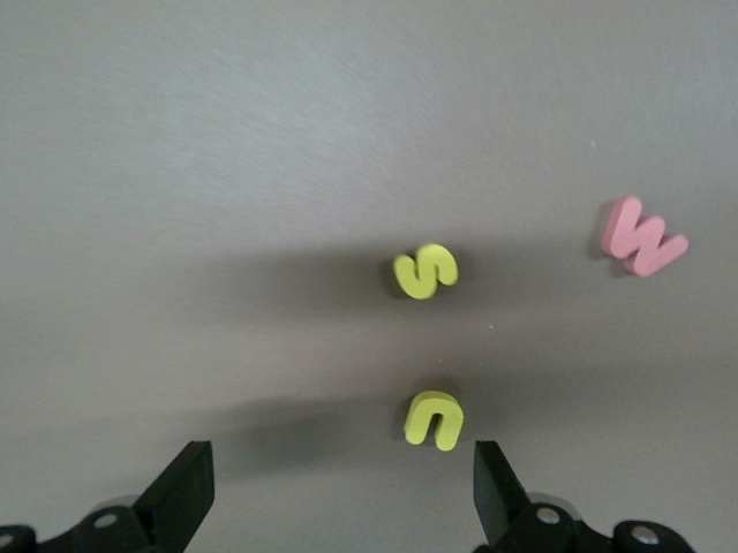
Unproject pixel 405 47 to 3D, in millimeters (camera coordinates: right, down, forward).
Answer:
(13, -92, 174)

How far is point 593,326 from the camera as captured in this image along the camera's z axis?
0.20m

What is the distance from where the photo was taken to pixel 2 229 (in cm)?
17.9

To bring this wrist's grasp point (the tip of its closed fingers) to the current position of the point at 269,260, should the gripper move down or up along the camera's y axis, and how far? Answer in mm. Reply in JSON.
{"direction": "up", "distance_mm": 71}

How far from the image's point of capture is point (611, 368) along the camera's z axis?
0.678 ft

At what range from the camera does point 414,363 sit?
20.0cm

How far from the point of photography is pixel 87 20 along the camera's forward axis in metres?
0.17

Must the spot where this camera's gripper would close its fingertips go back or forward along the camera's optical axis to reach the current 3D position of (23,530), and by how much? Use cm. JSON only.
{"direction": "back", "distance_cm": 6.5}

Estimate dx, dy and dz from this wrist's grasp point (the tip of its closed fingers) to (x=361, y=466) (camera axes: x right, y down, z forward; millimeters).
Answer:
(5, 24, 44)

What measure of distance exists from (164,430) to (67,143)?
0.13 meters

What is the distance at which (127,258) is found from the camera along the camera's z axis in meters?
0.18

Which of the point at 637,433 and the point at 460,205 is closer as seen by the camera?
the point at 460,205

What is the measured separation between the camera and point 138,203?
0.590 ft

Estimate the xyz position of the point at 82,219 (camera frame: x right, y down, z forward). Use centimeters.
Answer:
(-11.8, -2.5, 18.0)

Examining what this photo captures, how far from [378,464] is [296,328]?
0.250ft

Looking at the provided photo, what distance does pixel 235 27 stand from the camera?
0.555 feet

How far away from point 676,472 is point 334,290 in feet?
0.63

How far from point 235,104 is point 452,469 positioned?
18.7cm

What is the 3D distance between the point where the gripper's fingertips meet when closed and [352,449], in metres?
0.04

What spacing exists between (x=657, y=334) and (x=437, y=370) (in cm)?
10.4

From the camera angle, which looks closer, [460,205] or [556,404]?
[460,205]

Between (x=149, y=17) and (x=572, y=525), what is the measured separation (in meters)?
0.21

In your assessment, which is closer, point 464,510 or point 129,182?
point 129,182

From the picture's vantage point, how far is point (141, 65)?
17.0 cm

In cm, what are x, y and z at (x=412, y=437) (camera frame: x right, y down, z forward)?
(1.8, 7.0, 19.9)
